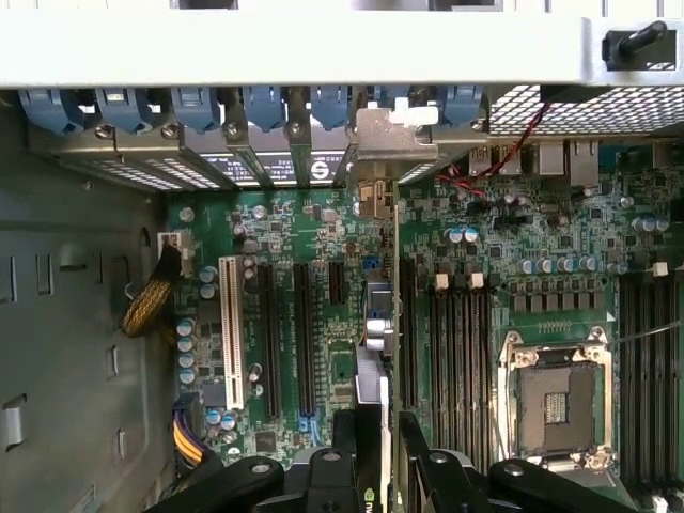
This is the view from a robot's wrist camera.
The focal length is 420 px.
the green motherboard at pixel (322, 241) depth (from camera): 25 cm
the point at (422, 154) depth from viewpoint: 14 cm
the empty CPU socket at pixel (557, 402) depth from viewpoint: 26 cm
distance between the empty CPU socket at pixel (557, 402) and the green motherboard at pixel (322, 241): 18 cm
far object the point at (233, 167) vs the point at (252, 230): the point at (252, 230)
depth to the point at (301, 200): 25 cm
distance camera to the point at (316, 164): 18 cm
